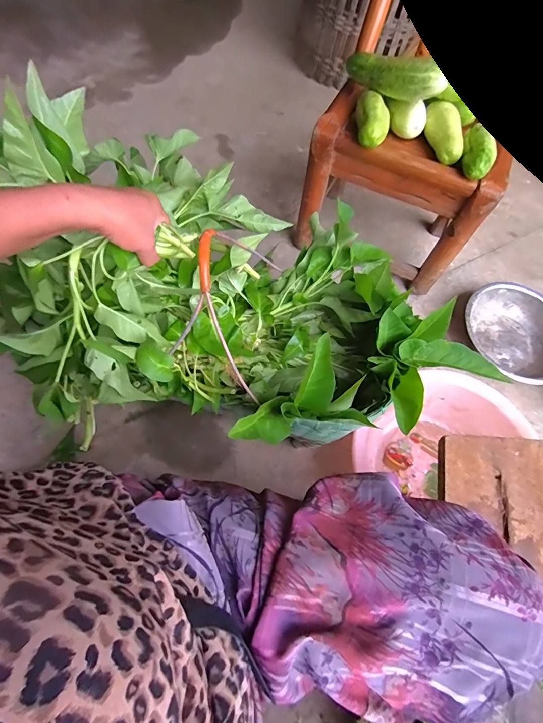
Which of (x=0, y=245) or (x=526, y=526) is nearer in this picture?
(x=0, y=245)

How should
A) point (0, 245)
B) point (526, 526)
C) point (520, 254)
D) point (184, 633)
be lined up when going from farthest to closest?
point (520, 254)
point (526, 526)
point (0, 245)
point (184, 633)

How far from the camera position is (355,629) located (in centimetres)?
31.4

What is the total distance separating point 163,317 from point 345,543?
0.417 metres

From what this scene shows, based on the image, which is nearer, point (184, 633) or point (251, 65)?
point (184, 633)

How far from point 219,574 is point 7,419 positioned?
2.150 ft

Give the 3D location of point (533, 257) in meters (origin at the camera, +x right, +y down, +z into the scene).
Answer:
(0.777, -0.310, 1.060)

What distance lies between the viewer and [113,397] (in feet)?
1.564

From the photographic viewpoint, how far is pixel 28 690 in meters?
0.127

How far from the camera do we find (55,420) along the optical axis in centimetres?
76.3

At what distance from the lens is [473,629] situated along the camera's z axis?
0.298 m

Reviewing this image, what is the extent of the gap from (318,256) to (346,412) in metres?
0.278

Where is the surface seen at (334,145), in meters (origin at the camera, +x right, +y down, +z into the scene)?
(0.127, -0.438, 0.718)

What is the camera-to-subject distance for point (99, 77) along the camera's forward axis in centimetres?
133.3

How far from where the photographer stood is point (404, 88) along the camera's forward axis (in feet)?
2.117

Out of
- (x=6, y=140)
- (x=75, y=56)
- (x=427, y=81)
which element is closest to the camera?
(x=6, y=140)

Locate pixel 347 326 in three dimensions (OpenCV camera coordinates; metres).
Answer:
(0.129, -0.059, 0.604)

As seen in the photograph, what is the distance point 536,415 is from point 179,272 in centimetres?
86.2

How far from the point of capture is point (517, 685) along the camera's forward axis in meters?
0.296

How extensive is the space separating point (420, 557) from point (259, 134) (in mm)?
1349

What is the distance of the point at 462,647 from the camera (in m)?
0.294

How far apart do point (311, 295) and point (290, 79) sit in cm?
129.4

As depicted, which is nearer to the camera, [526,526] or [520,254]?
[526,526]
